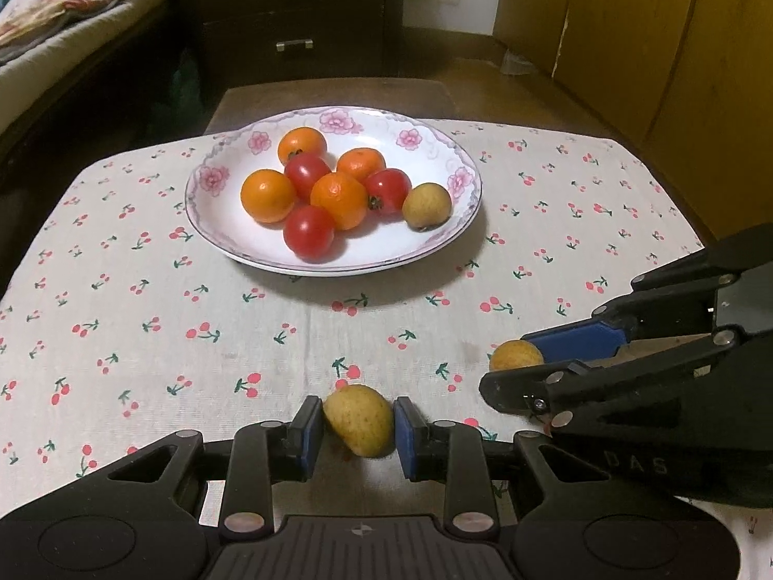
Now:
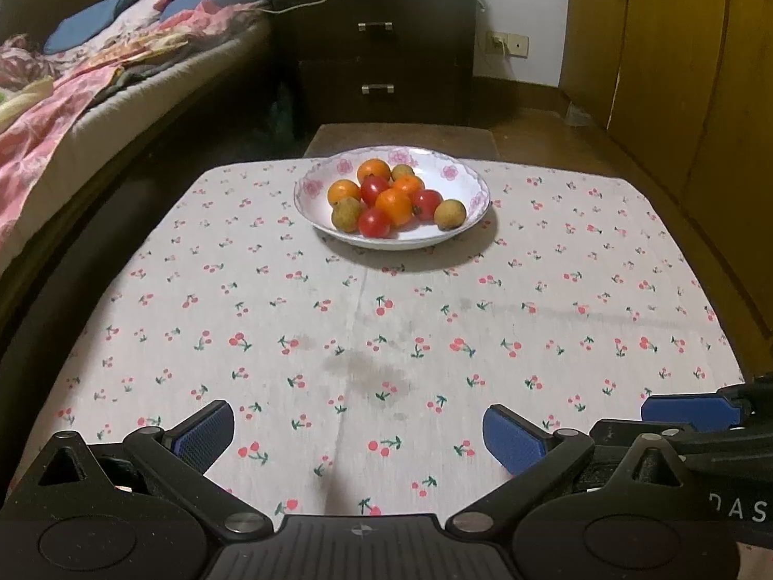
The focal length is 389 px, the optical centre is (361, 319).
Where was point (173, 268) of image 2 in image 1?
[37, 333]
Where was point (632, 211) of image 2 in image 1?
[635, 182]
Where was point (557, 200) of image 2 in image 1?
[549, 170]
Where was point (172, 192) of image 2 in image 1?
[47, 204]
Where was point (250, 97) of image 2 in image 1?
[147, 68]
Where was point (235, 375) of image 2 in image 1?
hidden
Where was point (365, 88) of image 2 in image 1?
[280, 46]
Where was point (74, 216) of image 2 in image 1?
out of view
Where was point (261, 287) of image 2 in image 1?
[153, 358]
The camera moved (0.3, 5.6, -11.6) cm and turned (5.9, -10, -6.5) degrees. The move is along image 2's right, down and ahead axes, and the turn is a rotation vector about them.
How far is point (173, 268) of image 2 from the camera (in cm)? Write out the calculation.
In image 1: (37, 333)
Lens distortion: too large to triangulate
Estimated depth ≈ 33.3 cm
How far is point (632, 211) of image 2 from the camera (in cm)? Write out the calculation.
In image 1: (635, 182)
Lens distortion: too large to triangulate
Estimated depth ≈ 36.5 cm
